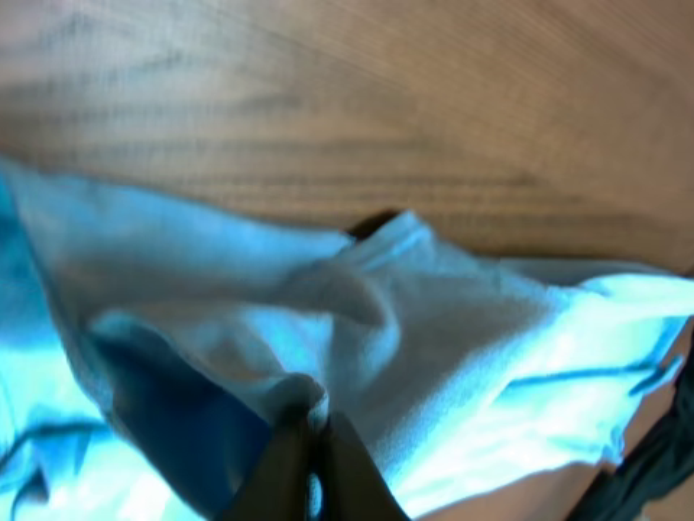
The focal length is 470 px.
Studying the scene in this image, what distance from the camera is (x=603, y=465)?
0.65 m

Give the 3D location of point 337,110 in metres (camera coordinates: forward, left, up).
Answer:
(0.213, 0.005, 0.068)

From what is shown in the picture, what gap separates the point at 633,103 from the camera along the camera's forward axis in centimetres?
34.9

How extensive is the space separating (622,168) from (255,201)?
12.03 inches

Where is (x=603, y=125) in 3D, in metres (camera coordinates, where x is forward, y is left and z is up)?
(0.337, -0.178, 0.094)

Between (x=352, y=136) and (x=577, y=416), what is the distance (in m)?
0.44

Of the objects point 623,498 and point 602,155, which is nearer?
point 602,155

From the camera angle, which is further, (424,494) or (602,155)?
(424,494)

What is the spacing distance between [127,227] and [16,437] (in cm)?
9.7

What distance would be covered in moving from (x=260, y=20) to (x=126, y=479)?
21.0 centimetres

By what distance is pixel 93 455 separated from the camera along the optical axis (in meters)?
0.20

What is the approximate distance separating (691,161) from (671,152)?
4.7 centimetres

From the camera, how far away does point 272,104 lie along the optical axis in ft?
0.64

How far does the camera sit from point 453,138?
26.1cm

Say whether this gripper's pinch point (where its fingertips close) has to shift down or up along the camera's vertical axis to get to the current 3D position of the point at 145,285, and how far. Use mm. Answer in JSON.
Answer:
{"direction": "up", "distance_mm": 24}

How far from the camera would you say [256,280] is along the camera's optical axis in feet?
0.71

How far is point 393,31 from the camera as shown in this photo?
0.21 m

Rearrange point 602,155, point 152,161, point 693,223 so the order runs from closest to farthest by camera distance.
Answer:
point 152,161
point 602,155
point 693,223

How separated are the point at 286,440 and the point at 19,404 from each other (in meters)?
0.16

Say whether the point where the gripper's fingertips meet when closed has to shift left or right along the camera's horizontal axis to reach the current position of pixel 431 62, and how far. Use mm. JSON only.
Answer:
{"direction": "right", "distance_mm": 48}

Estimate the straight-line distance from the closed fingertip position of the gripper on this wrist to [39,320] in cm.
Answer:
13.0

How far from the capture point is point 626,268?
43.7cm

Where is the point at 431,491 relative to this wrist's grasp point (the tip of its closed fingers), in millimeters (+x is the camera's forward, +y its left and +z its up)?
(308, -79, -163)

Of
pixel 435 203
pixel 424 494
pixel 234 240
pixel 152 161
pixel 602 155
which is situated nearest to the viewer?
pixel 152 161

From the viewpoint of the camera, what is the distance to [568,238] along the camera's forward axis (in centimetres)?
37.0

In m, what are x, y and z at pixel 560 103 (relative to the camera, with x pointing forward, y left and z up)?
(0.301, -0.133, 0.098)

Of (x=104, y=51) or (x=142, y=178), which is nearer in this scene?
(x=104, y=51)
